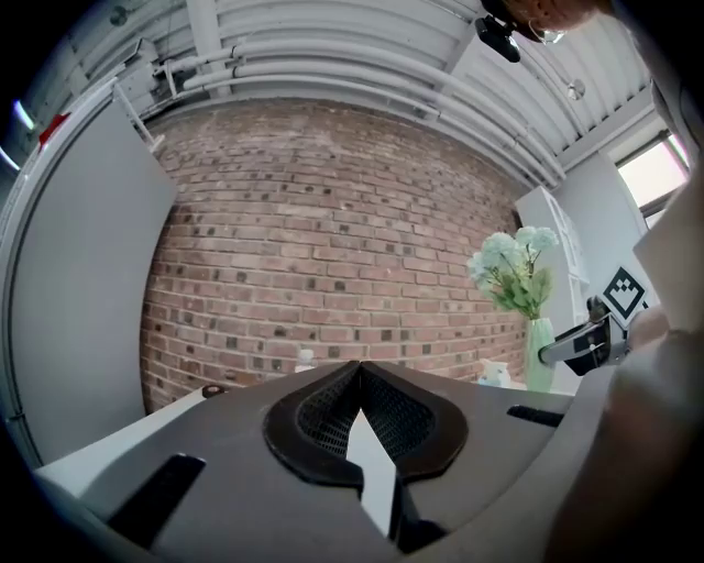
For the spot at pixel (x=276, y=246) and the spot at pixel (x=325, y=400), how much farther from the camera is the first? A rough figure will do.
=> 0.50 m
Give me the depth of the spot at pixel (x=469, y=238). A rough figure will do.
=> 0.79 m
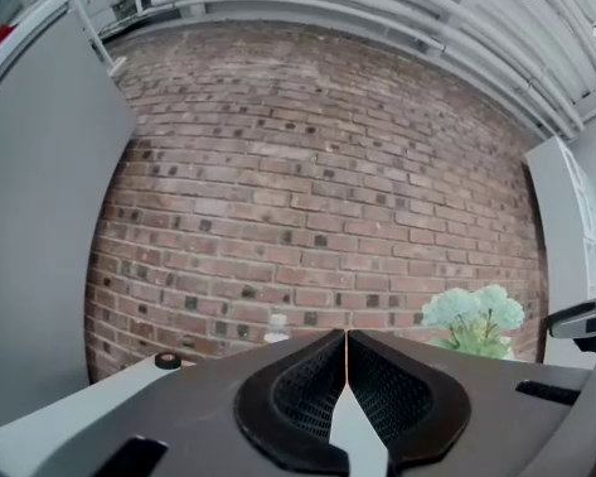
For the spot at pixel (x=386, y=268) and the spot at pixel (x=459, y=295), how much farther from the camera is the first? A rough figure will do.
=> 0.35 m
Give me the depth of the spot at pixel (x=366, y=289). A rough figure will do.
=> 0.55 m
